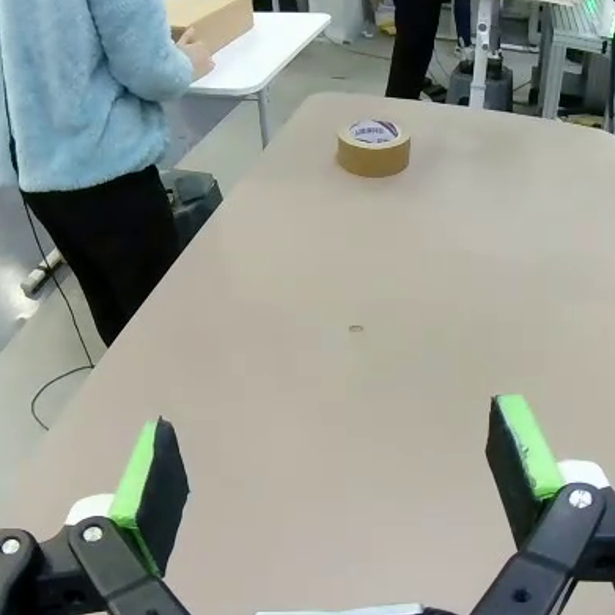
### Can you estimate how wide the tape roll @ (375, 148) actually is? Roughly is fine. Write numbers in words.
ten centimetres

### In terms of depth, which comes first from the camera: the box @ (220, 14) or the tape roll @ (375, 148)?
the tape roll

